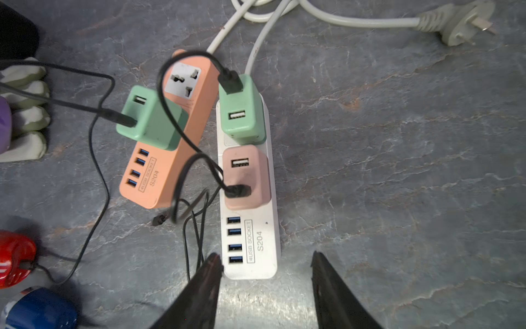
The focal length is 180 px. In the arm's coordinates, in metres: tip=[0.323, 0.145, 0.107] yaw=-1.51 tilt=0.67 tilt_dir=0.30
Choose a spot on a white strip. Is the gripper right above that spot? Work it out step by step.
White strip: at (264, 236)
Spot straight below the gripper: (279, 237)
Error right in the image ≈ -0.011 m
Error up in the image ≈ 0.002 m
Image right, in the arm's axes = (cos(yaw), sin(yaw)) = (cos(-1.51), sin(-1.51)) = (0.061, -0.998)
Image up, in the arm's axes = (-sin(yaw), cos(yaw)) = (0.998, 0.061)
Move = error right * image right + error up * image up = -0.011 * (0.061, -0.998) + 0.002 * (0.998, 0.061) = (0.001, 0.011) m
Target = tip + move = (0.323, 0.145) + (0.001, 0.011) = (0.324, 0.156) m
Length of the move = sqrt(0.001^2 + 0.011^2) = 0.011 m
Lined up (within 0.02 m)? 0.011 < 0.02, so yes
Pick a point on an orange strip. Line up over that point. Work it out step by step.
Orange strip: at (171, 176)
Spot straight below the gripper: (279, 237)
Error right in the image ≈ -0.110 m
Error up in the image ≈ 0.051 m
Image right, in the arm's axes = (cos(yaw), sin(yaw)) = (cos(-1.51), sin(-1.51)) = (0.061, -0.998)
Image up, in the arm's axes = (-sin(yaw), cos(yaw)) = (0.998, 0.061)
Move = error right * image right + error up * image up = -0.110 * (0.061, -0.998) + 0.051 * (0.998, 0.061) = (0.044, 0.113) m
Target = tip + move = (0.323, 0.145) + (0.044, 0.113) = (0.367, 0.258) m
Length of the move = sqrt(0.044^2 + 0.113^2) = 0.121 m
Lined up before the move (within 0.02 m)? 0.121 >= 0.02, so no
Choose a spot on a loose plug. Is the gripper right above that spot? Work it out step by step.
Loose plug: at (159, 219)
Spot straight below the gripper: (279, 237)
Error right in the image ≈ -0.131 m
Error up in the image ≈ 0.009 m
Image right, in the arm's axes = (cos(yaw), sin(yaw)) = (cos(-1.51), sin(-1.51)) = (0.061, -0.998)
Image up, in the arm's axes = (-sin(yaw), cos(yaw)) = (0.998, 0.061)
Move = error right * image right + error up * image up = -0.131 * (0.061, -0.998) + 0.009 * (0.998, 0.061) = (0.001, 0.131) m
Target = tip + move = (0.323, 0.145) + (0.001, 0.131) = (0.324, 0.276) m
Length of the move = sqrt(0.001^2 + 0.131^2) = 0.131 m
Lined up (within 0.02 m)? 0.131 >= 0.02, so no
